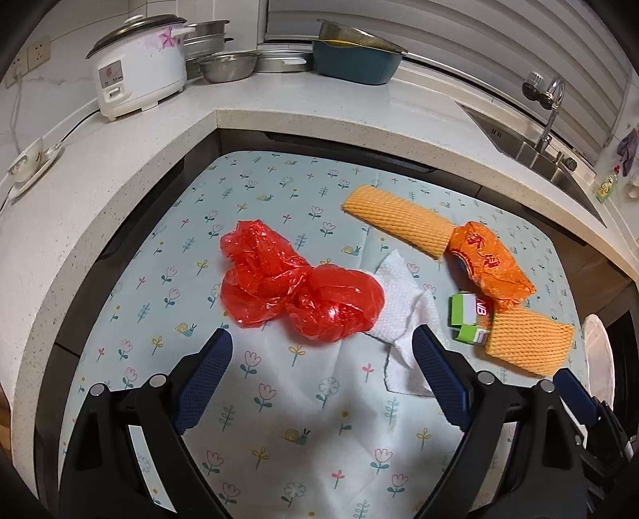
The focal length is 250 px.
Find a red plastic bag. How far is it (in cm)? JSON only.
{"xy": [329, 302], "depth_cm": 16.9}
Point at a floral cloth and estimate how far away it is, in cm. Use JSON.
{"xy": [300, 431], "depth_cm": 15.9}
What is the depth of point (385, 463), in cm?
14.3
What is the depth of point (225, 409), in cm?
16.3
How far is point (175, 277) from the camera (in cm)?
23.4
